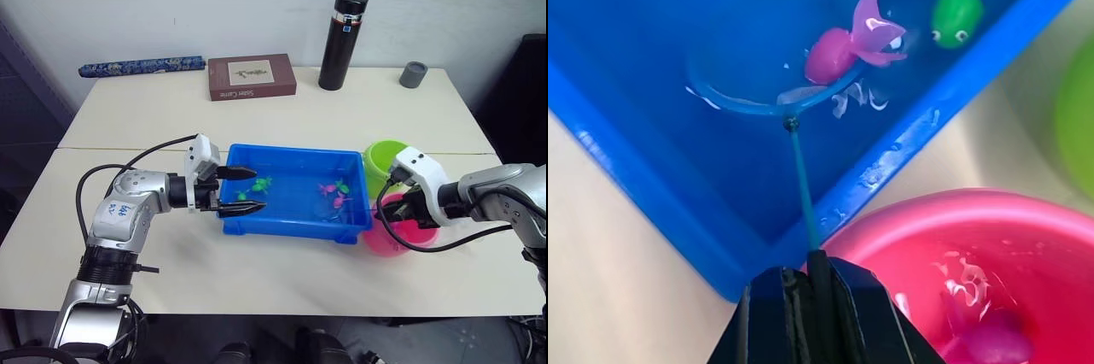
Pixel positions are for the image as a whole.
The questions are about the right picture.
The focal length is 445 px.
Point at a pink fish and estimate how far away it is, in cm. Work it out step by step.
Position in the image: (856, 43)
Opposite edges: (807, 78), (890, 22)
Size in the image = sqrt((890 - 807)^2 + (78 - 22)^2) = 100 px
Actual size ≈ 3.8 cm
Distance = focal length * actual size / size in the image = 445 * 3.8 / 100 = 16.9 cm
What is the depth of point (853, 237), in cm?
11.4
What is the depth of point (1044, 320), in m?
0.161
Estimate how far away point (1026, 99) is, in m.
0.178
